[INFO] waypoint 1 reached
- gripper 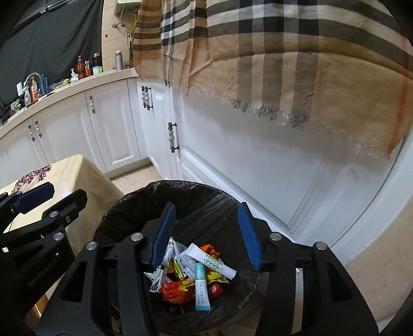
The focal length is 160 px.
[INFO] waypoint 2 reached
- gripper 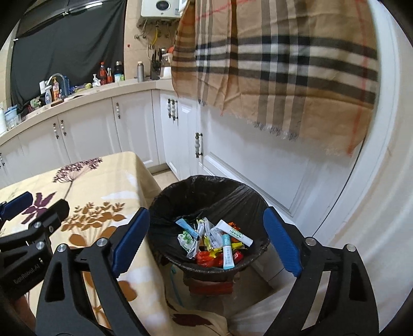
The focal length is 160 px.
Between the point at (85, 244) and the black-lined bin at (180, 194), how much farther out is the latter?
10.2 inches.
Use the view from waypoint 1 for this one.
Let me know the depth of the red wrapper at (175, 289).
8.5 inches.
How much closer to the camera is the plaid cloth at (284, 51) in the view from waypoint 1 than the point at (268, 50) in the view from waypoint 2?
4.4 inches.
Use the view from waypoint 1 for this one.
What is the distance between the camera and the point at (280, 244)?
2.7 inches.
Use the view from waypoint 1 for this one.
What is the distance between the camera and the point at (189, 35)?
8.1 inches.
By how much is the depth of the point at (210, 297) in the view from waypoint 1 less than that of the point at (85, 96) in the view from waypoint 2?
20.2 inches.
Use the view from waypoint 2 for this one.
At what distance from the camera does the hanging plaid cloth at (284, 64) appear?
8.8 inches.
